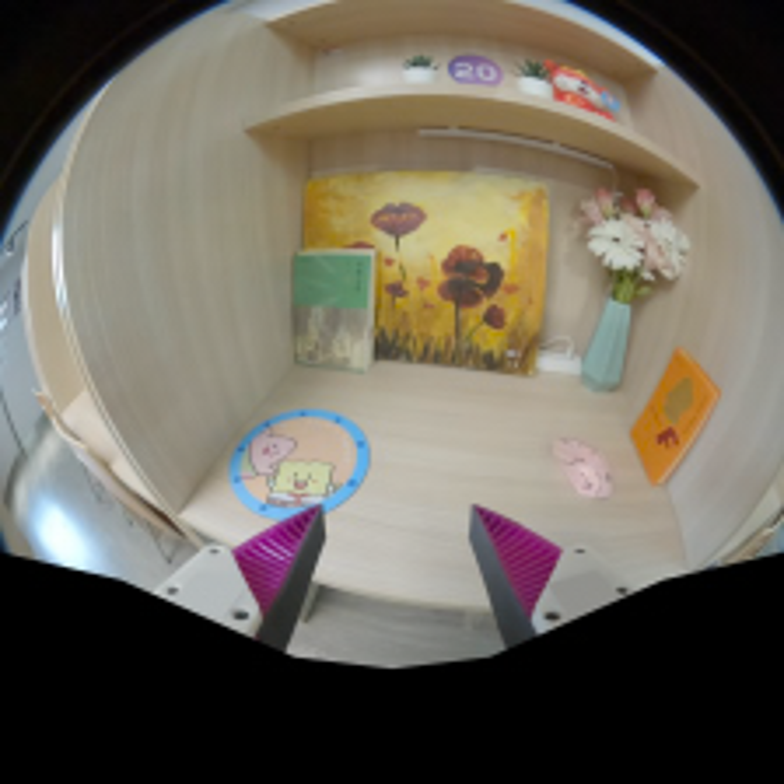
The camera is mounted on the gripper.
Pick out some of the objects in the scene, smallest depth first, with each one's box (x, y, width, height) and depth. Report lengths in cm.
- pink cartoon coaster: [553, 438, 59, 59]; 35.2 cm
- round cartoon placemat: [228, 410, 143, 112]; 42.7 cm
- light blue vase: [581, 298, 49, 94]; 49.2 cm
- yellow flower painting: [304, 172, 246, 202]; 52.3 cm
- green book: [294, 248, 80, 123]; 56.8 cm
- white power strip: [536, 350, 45, 24]; 60.2 cm

